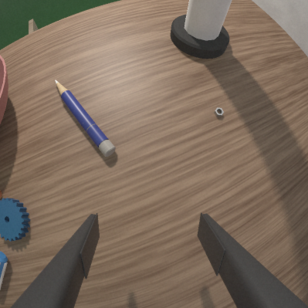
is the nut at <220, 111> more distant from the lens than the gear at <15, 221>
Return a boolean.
true
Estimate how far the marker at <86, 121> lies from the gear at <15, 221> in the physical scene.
13.6 centimeters
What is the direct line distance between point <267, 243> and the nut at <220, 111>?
16.7 centimeters
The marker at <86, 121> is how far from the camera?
19.2 centimeters
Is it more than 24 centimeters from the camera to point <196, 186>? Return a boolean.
false
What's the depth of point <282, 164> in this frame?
20.4 centimeters
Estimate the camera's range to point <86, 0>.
157.4 centimeters
